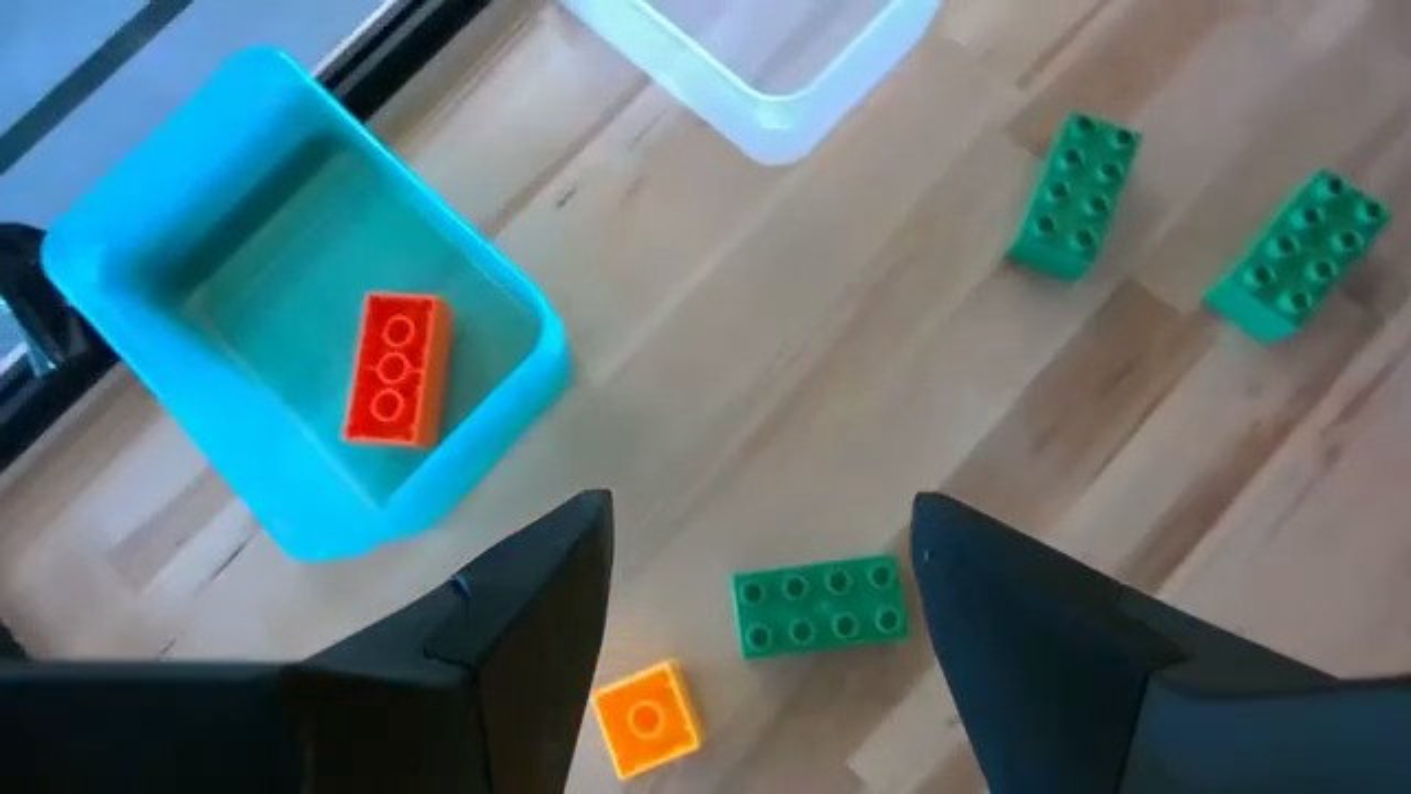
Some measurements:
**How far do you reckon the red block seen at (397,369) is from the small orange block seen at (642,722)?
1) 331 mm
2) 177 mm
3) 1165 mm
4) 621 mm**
2)

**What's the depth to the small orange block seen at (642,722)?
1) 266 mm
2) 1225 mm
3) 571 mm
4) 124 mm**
1)

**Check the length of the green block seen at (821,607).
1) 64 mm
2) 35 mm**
1)

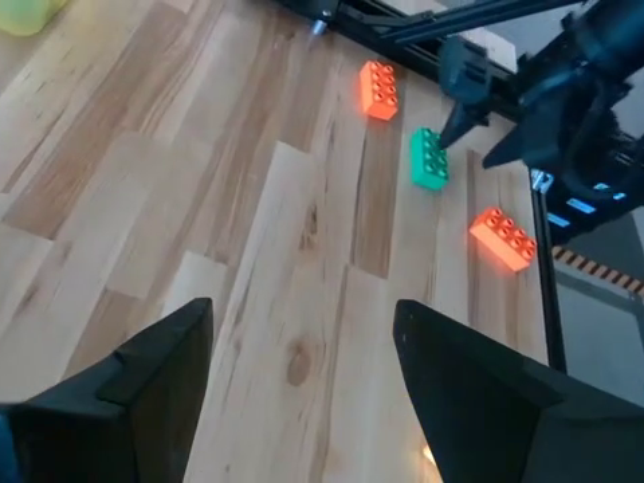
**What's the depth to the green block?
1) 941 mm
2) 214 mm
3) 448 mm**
3)

